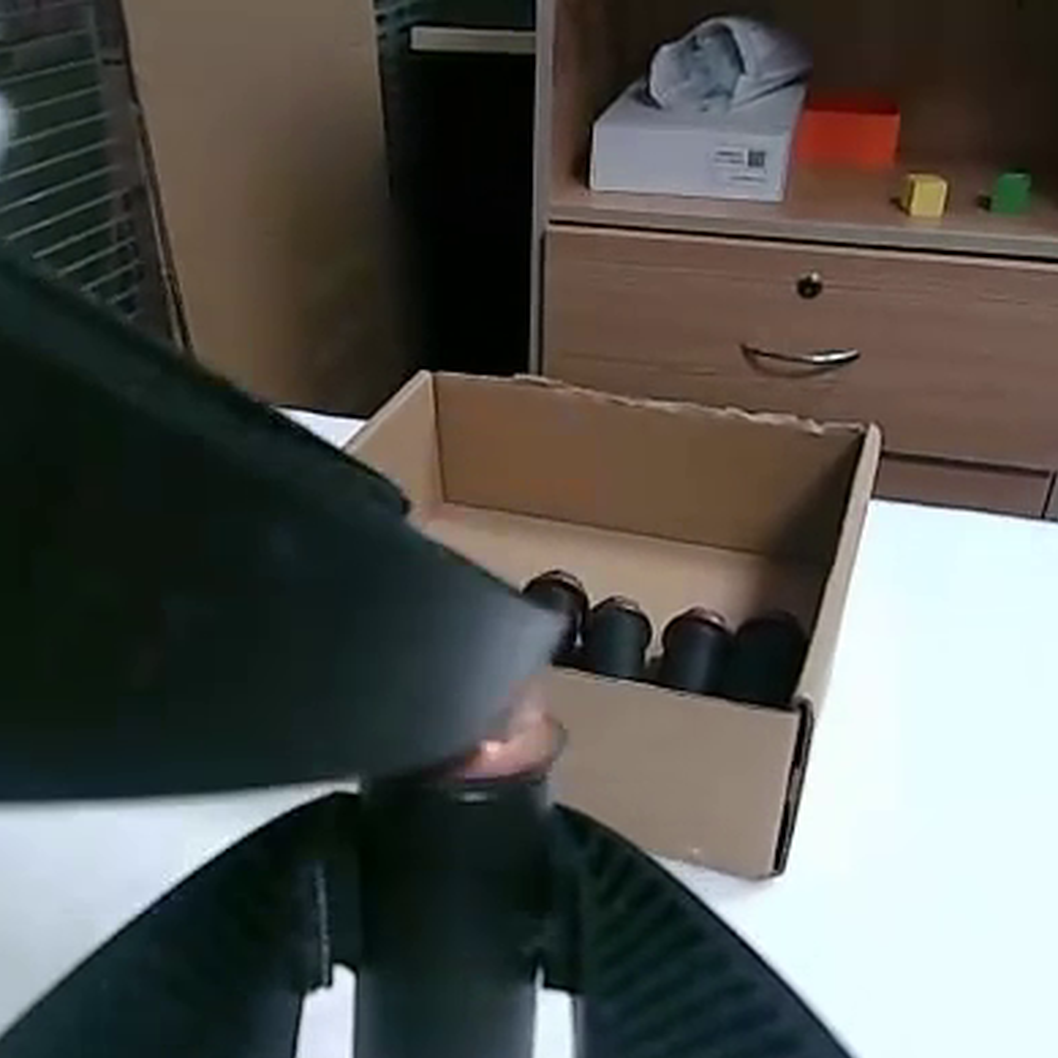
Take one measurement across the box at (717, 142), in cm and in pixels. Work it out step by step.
Real span ≈ 18.2 cm
Edge pixels: (594, 142), (790, 142)
Span in pixels = 790 - 594 = 196 px
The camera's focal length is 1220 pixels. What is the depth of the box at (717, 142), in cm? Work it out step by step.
Depth = focal length * real span / span in pixels = 1220 * 18.2 / 196 = 113.3 cm
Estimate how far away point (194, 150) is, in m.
1.115
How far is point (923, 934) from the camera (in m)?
0.276
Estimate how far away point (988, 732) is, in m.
0.336
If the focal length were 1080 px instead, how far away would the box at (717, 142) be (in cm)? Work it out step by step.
Depth = focal length * real span / span in pixels = 1080 * 18.2 / 196 = 100.3 cm
